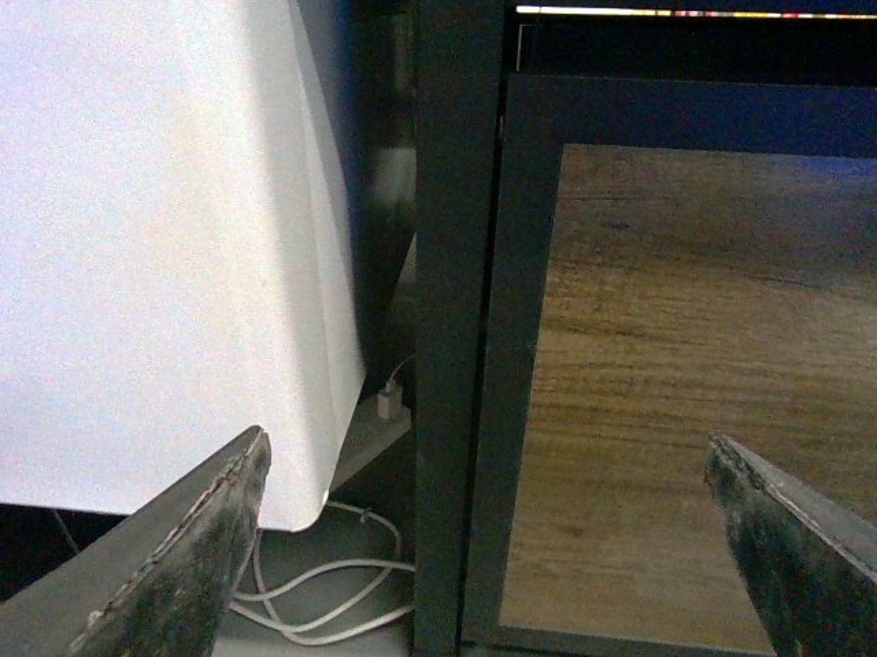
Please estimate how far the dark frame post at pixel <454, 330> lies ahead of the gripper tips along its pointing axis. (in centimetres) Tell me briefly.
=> About 19.2 centimeters, forward only.
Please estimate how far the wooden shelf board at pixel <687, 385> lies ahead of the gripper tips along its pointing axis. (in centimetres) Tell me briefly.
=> About 19.9 centimeters, forward only.
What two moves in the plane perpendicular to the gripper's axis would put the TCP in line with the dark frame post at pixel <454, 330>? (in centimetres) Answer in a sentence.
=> To center the dark frame post at pixel <454, 330> on the tool axis, the gripper moves 0.1 centimeters to the right and 8.4 centimeters down.
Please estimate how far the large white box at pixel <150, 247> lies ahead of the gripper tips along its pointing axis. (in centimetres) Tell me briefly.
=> About 15.3 centimeters, forward only.
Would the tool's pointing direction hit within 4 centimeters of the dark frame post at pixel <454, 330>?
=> no
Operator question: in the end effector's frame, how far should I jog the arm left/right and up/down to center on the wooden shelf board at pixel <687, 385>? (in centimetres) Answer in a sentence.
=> Shift 14.7 centimeters to the right and 12.7 centimeters down.
